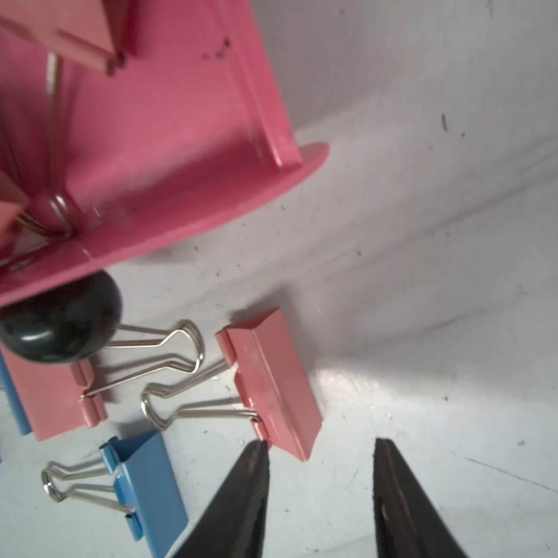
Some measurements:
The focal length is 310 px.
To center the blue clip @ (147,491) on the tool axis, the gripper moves 7.9 centimeters left and 5.5 centimeters down.
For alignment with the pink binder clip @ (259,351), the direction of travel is left.
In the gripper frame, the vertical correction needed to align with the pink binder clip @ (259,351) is 1.5 centimeters up.
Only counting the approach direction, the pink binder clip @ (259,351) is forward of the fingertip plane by 2.8 centimeters.
